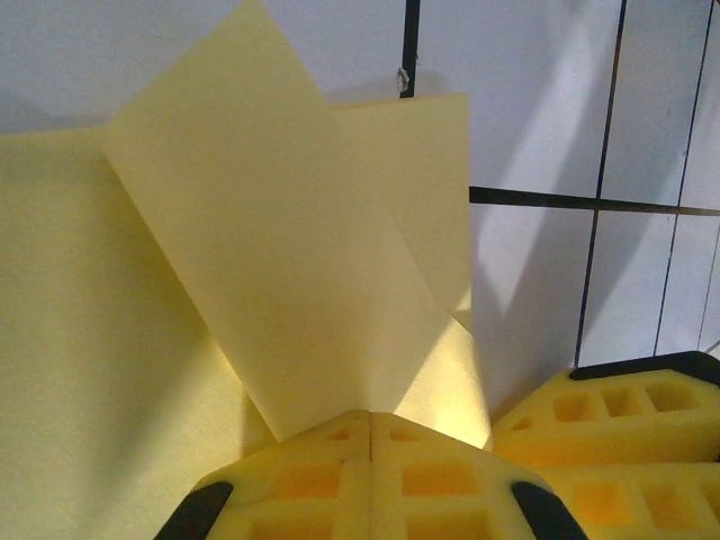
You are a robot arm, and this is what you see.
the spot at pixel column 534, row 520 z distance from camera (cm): 5.6
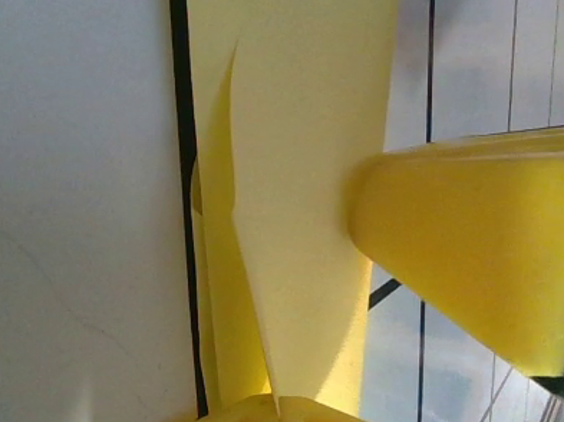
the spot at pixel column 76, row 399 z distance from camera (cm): 7.0
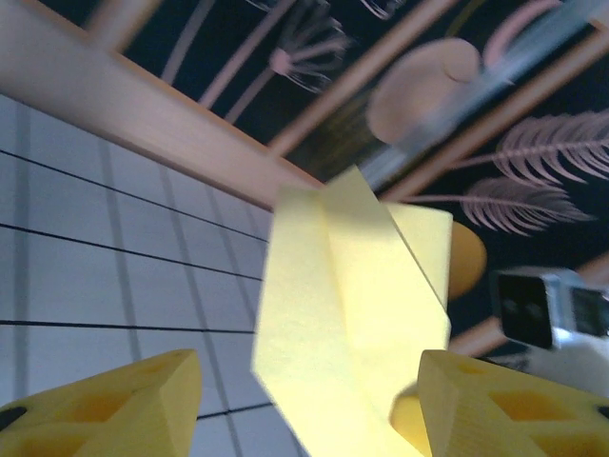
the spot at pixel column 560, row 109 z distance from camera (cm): 72.2
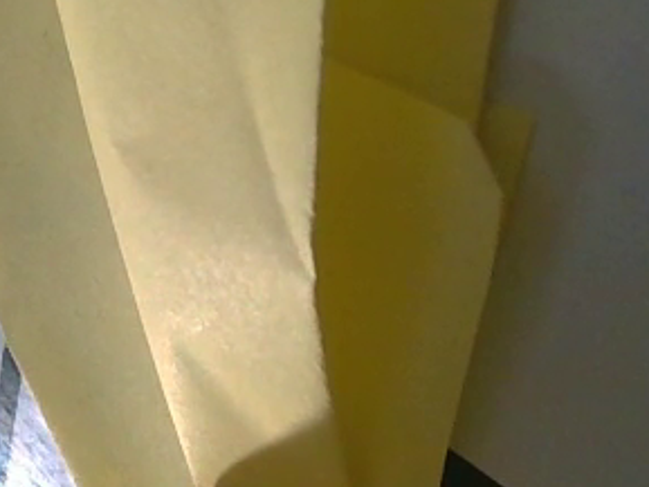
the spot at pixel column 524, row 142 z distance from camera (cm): 6.4
